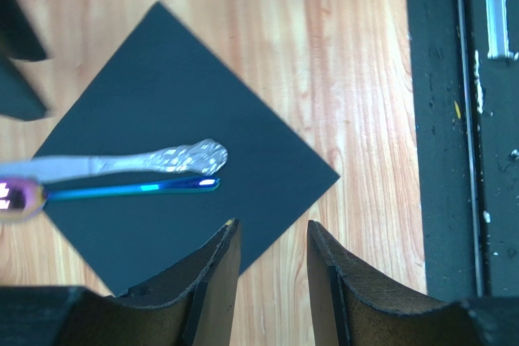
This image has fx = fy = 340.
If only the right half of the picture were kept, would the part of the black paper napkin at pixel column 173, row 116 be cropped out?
yes
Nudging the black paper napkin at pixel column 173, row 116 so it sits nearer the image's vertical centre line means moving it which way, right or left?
right
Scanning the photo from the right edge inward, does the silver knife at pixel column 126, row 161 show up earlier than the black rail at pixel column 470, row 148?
no
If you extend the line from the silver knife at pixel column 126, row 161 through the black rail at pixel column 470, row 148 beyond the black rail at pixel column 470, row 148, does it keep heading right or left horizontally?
right
